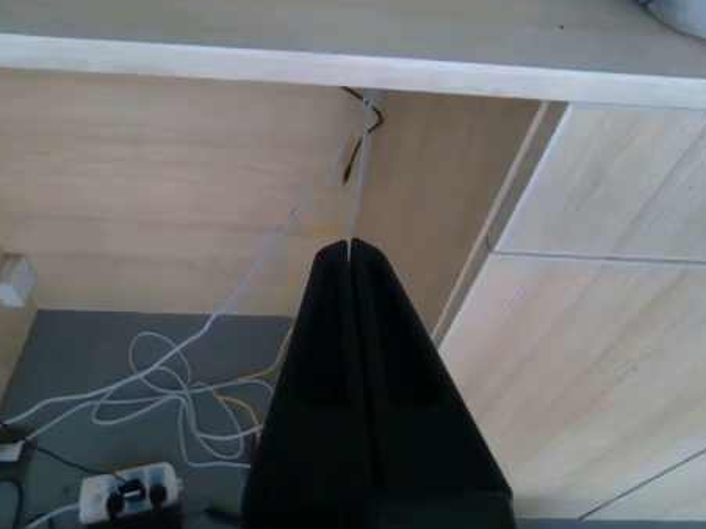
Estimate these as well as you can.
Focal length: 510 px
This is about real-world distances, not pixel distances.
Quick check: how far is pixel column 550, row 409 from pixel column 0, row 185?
0.941 m

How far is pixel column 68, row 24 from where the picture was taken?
0.234 m

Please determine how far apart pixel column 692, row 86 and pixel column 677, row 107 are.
0.012 m

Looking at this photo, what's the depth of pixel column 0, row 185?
0.887 m

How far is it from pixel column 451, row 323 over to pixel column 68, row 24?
0.362 m

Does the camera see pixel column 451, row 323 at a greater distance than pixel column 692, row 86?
Yes

